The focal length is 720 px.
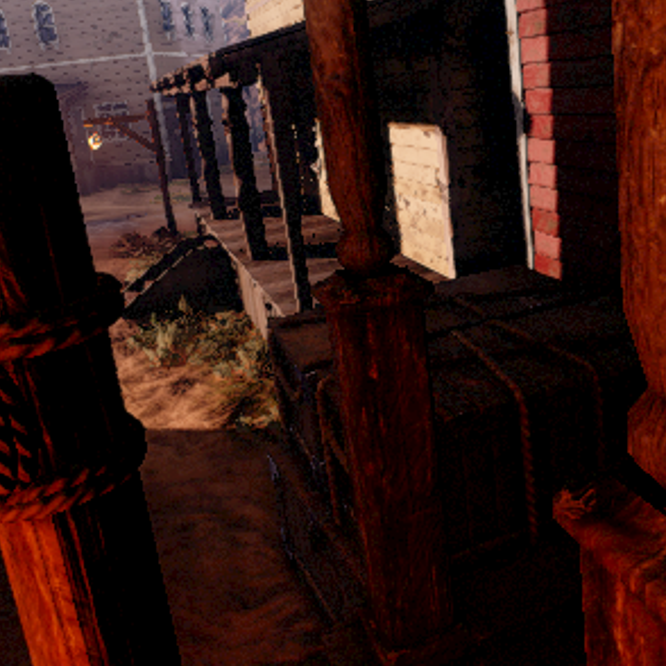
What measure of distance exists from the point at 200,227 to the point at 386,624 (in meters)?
14.1

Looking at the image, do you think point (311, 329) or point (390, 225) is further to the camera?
point (390, 225)

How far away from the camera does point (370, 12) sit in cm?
702

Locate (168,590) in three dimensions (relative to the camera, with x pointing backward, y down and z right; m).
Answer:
(-5.59, 1.79, -1.12)

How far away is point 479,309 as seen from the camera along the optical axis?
464 cm

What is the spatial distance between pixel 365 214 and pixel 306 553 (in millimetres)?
3245

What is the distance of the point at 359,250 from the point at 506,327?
1997mm

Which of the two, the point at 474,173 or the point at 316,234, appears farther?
the point at 316,234

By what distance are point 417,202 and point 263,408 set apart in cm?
305

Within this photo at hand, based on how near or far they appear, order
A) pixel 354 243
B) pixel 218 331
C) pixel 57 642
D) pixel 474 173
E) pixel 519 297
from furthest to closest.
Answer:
pixel 218 331, pixel 474 173, pixel 519 297, pixel 354 243, pixel 57 642

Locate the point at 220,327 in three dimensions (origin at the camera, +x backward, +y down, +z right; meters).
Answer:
(-10.89, -0.13, -1.56)

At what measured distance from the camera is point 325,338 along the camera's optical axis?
4.65m

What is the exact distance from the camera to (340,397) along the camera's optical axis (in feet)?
9.34

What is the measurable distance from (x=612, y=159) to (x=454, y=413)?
9.25 ft

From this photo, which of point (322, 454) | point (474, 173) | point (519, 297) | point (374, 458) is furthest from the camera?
point (474, 173)

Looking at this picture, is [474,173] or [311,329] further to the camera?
[474,173]

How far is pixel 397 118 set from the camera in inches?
345

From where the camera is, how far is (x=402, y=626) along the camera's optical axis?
9.69 ft

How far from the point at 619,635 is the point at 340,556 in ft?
10.0

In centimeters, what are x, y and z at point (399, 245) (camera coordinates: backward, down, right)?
(-975, -120, 94)

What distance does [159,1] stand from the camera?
1141 inches

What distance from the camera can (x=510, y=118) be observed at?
7.77m

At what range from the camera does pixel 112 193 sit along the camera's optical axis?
2861cm
